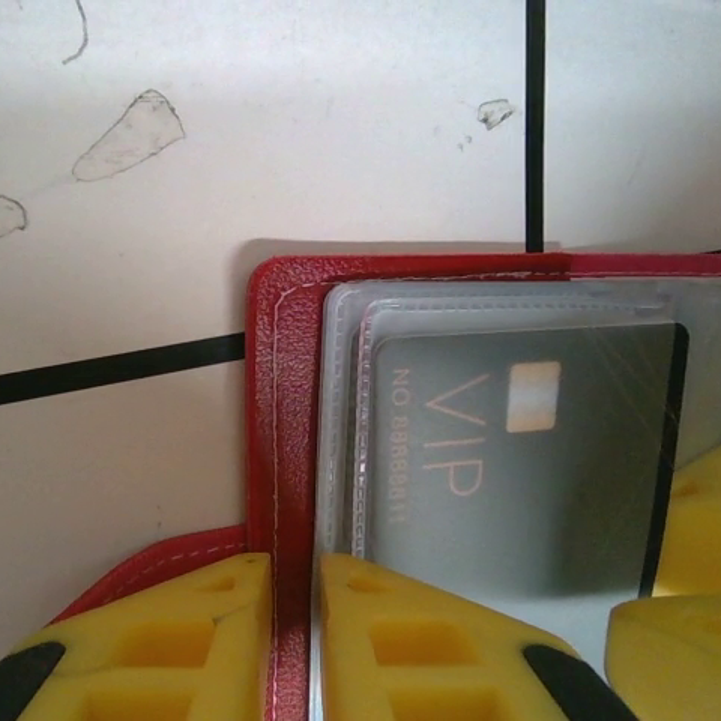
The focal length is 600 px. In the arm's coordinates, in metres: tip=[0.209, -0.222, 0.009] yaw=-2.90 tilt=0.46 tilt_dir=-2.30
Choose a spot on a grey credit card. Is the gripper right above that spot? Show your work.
Grey credit card: at (521, 457)
Spot straight below the gripper: (293, 580)
Gap right in the image ≈ 0.035 m
Gap up in the image ≈ 0.019 m
Image right, in the arm's axes = (cos(yaw), sin(yaw)) = (cos(-2.90), sin(-2.90)) = (-0.971, -0.239)
Image up, in the arm's axes = (-sin(yaw), cos(yaw)) = (0.239, -0.971)
Move = gap right * image right + gap up * image up = 0.035 * (-0.971, -0.239) + 0.019 * (0.239, -0.971) = (-0.029, -0.027) m
Goal = tip + move = (0.209, -0.222) + (-0.029, -0.027) = (0.180, -0.249) m
Distance to move = sqrt((-0.029)^2 + (-0.027)^2) = 0.040 m
Lined up (within 0.02 m)? 0.040 >= 0.02, so no
